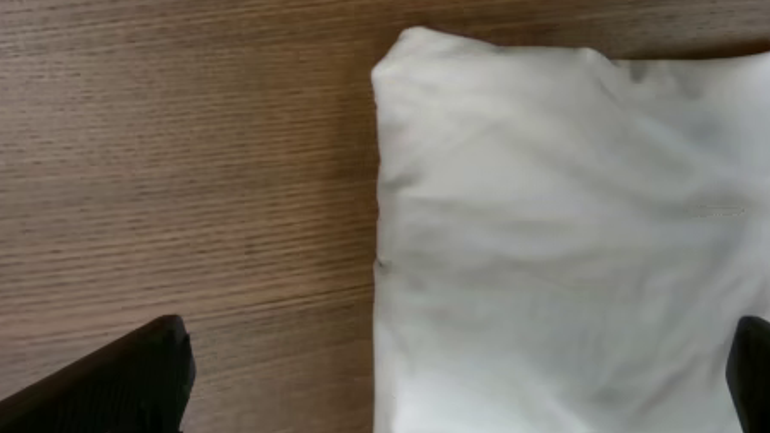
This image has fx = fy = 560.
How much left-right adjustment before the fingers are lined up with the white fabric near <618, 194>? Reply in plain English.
64 millimetres to the right, approximately.
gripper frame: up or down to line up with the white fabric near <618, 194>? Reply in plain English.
You'd move down.
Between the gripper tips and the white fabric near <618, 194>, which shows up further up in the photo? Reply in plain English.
In the photo, the white fabric near <618, 194> appears further up.
